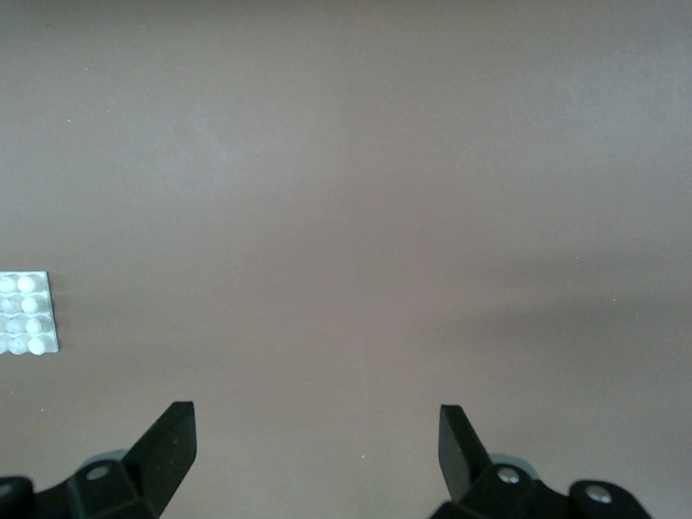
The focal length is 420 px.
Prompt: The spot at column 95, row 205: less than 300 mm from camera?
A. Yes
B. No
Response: B. No

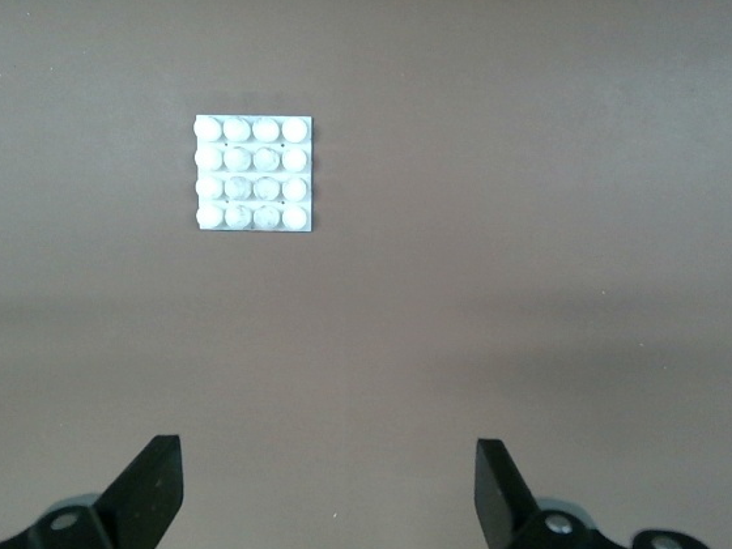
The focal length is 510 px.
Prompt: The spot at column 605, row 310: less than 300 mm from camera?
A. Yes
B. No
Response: B. No

